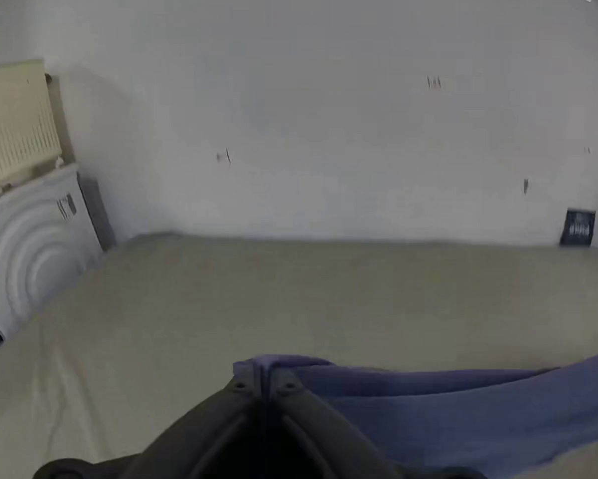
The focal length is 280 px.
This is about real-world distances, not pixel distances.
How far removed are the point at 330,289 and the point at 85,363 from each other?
21.46 inches

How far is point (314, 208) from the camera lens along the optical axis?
872 millimetres

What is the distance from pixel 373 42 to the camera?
0.626 m

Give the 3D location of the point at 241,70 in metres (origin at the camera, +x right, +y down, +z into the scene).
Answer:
(-0.154, -0.492, 0.717)

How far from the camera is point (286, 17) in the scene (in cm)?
62.6

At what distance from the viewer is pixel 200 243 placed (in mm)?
881

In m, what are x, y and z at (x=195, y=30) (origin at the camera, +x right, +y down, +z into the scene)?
(-0.293, -0.641, 0.670)

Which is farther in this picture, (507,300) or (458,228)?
(458,228)

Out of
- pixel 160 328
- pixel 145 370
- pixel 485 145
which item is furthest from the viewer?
pixel 485 145

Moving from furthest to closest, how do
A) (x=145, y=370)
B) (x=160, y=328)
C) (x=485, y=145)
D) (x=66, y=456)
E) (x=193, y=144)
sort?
(x=193, y=144) > (x=485, y=145) > (x=160, y=328) > (x=145, y=370) > (x=66, y=456)

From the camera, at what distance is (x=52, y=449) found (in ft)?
0.780

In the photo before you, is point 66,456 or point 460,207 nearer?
point 66,456

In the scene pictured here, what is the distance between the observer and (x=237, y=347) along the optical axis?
474 mm

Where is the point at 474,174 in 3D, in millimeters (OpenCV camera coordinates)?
(521, -192, 728)

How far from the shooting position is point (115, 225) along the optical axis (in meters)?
1.073

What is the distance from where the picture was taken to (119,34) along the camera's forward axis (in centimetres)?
68.4

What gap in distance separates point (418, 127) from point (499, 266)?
0.434 meters

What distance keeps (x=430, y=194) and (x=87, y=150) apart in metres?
1.294

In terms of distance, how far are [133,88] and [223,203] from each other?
1.751ft

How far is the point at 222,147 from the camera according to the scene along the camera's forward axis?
0.838m

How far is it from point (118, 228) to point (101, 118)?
1.612ft

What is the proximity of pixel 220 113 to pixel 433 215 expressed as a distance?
0.713 meters

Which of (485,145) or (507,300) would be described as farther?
(485,145)
